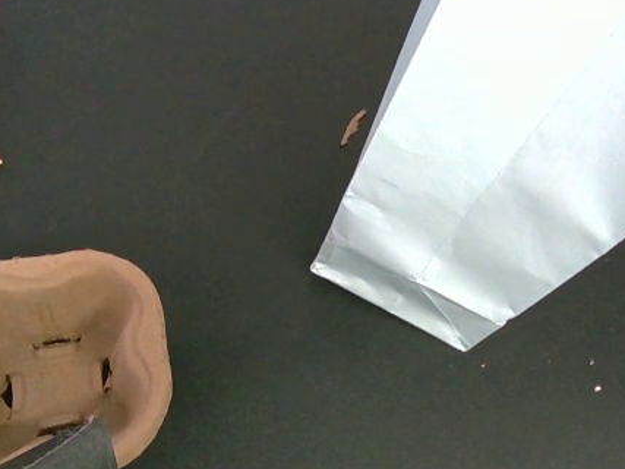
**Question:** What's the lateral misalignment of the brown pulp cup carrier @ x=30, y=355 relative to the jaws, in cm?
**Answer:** left 17.4 centimeters

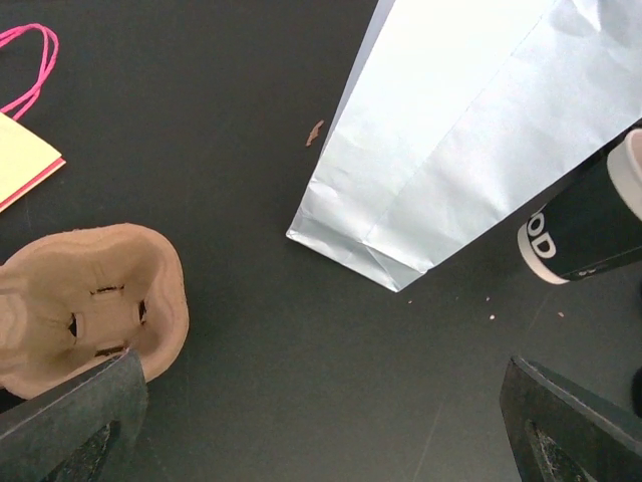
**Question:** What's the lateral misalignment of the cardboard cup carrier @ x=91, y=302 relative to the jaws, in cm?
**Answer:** left 16.4 centimeters

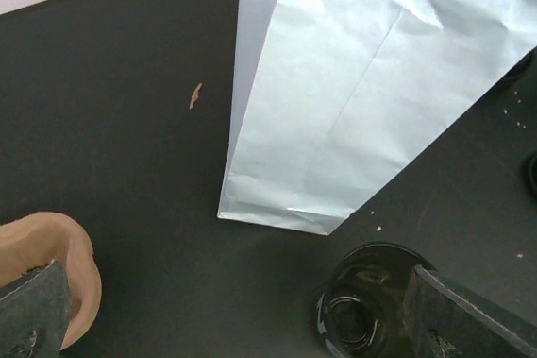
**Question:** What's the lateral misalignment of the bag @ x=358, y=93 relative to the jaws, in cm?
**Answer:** right 6.3 centimeters

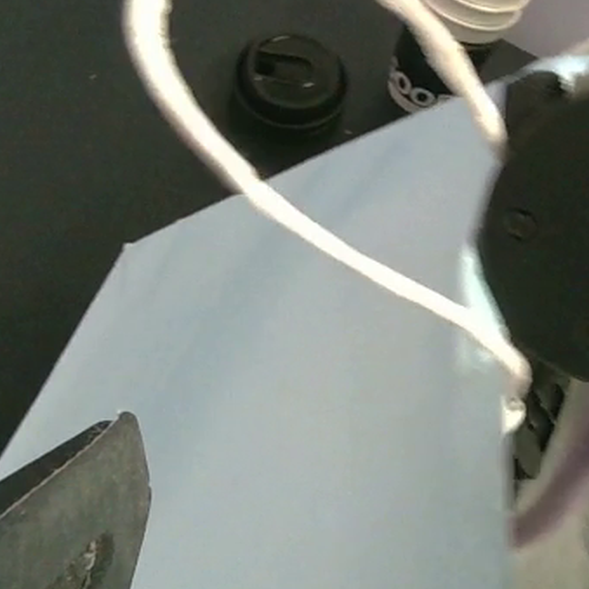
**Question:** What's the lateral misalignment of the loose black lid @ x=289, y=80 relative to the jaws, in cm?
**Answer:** left 8.0 centimeters

